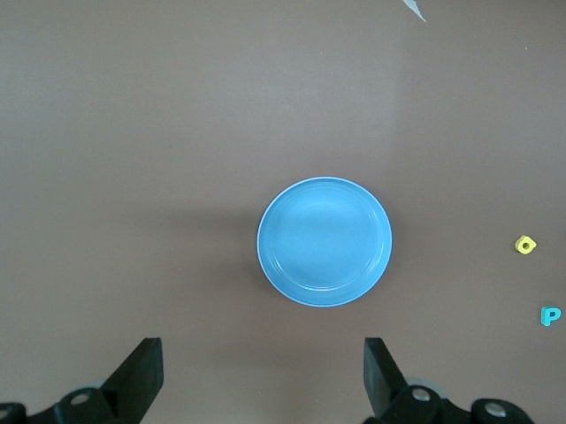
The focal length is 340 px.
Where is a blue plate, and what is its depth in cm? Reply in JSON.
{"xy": [325, 230], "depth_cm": 51.8}
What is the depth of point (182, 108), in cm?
48.8
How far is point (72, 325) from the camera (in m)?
0.550
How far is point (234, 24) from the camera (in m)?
0.467
